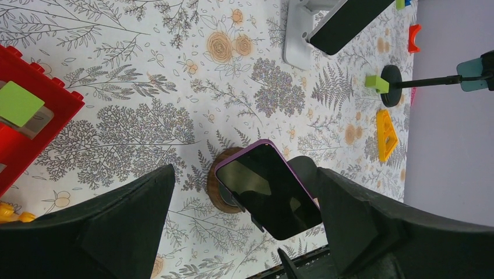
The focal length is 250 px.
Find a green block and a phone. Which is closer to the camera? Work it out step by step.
Green block: pixel (21, 104), depth ≈ 18.6 cm
Phone: pixel (256, 174), depth ≈ 26.2 cm
Compare the depths: 18.6 < 26.2
Answer: green block
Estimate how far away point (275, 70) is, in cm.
39.7
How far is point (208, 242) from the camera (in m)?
0.336
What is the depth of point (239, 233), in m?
0.370
